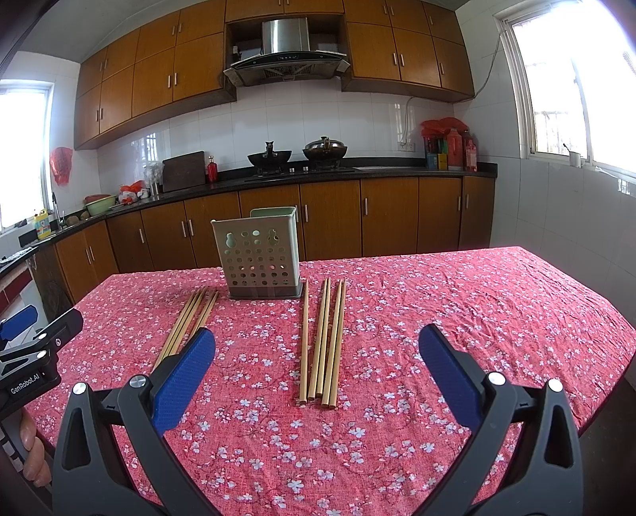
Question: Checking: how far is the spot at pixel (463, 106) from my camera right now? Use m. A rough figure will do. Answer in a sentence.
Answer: The depth is 1.7m.

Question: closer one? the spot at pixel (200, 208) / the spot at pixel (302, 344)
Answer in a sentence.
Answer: I'd say the spot at pixel (302, 344).

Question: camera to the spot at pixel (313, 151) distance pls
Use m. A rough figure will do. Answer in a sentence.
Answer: The depth is 1.6m.

